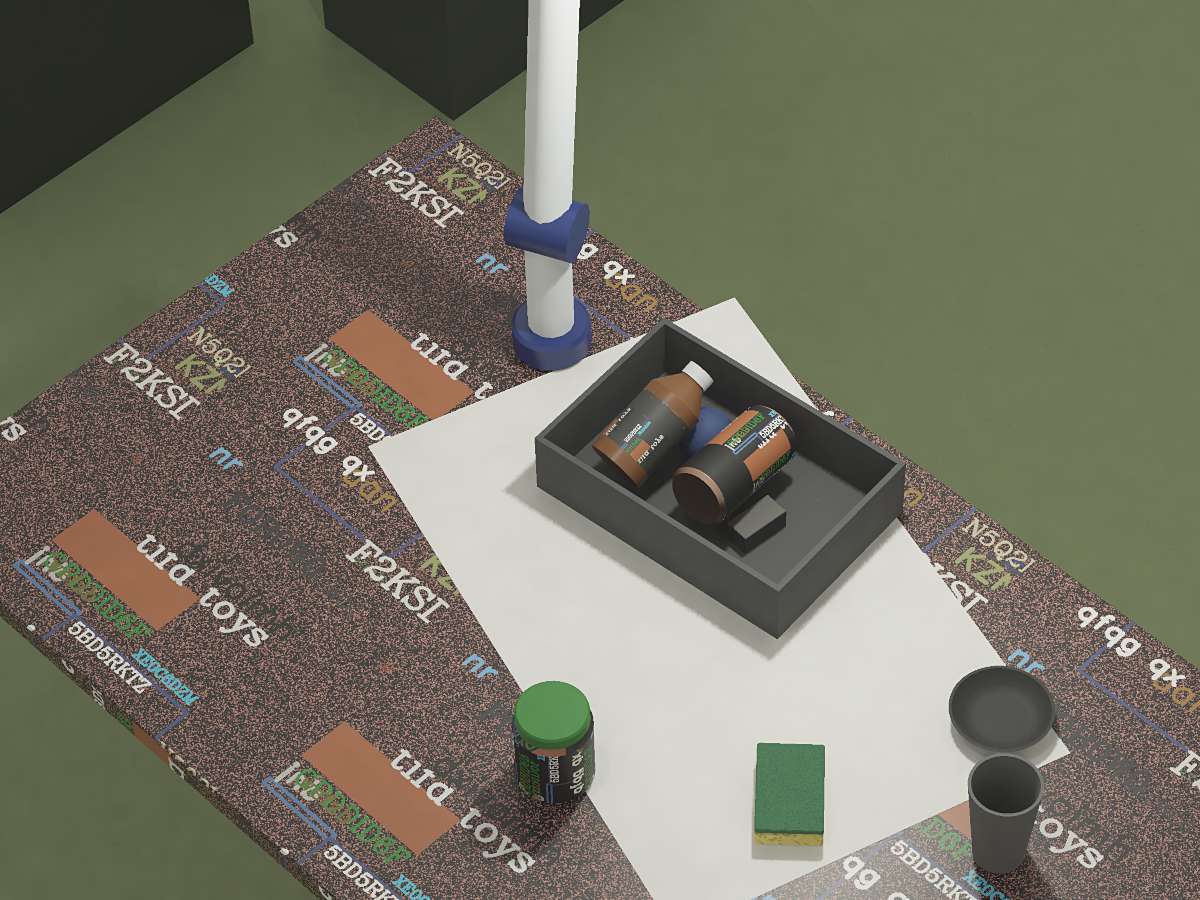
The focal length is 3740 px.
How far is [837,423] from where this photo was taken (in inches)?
143.15

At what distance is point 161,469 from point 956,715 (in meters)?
0.83

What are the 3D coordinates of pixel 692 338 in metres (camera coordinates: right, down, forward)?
(0.092, -0.111, 3.710)

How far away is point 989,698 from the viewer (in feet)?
11.52

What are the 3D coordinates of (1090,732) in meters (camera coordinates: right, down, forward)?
(0.458, 0.264, 3.489)

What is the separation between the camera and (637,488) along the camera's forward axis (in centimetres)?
368.2

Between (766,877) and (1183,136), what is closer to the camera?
(766,877)

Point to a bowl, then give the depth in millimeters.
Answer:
(1001,708), 3503 millimeters

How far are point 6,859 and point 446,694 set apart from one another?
1.07m

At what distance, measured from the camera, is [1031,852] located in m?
3.41

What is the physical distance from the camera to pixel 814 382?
15.956 feet

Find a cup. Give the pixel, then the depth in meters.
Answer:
(1003, 810), 3.396 meters

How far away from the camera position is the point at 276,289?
3864 mm

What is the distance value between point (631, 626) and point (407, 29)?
173.8 cm

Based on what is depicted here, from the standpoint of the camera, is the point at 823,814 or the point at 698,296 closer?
the point at 823,814

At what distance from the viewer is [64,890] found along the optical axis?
438.7 cm

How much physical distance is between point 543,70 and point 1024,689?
736 millimetres

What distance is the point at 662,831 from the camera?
3428 millimetres
